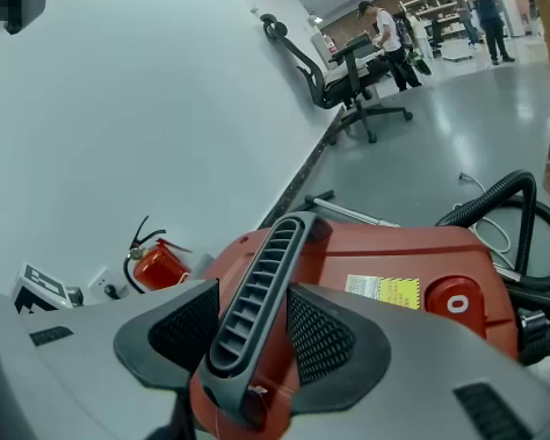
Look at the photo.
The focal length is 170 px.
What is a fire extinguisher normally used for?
It is normally used for putting out small fires.
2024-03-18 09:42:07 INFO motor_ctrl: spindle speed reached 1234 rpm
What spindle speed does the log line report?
1234 rpm
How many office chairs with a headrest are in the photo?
There is one office chair with a headrest.
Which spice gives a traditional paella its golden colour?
Saffron
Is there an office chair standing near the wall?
Yes, there is an office chair near the wall.
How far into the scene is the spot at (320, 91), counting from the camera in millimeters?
1001 mm, roughly.
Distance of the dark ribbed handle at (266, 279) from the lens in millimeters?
The dark ribbed handle at (266, 279) sits about 110 mm away.
